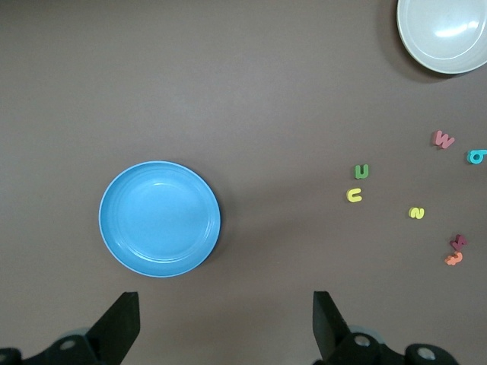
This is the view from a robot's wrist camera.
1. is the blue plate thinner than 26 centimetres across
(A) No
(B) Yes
(B)
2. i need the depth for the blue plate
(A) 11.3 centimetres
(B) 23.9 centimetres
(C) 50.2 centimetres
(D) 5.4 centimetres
(C)
